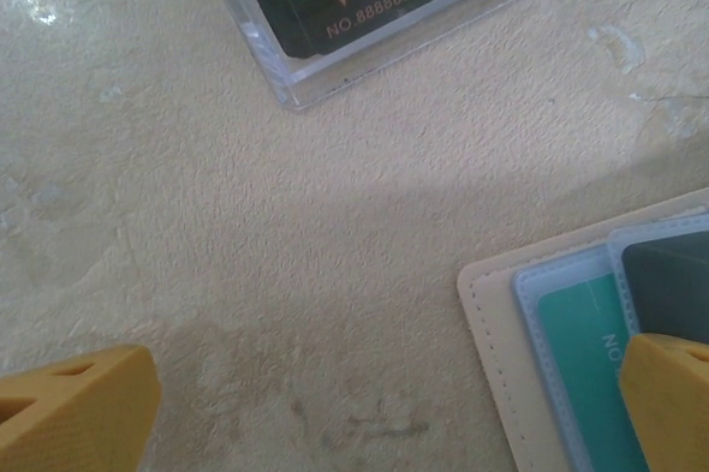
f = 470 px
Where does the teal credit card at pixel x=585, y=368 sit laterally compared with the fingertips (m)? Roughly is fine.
About 0.04 metres right, I think.
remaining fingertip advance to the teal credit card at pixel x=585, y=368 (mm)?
Roughly 6 millimetres.
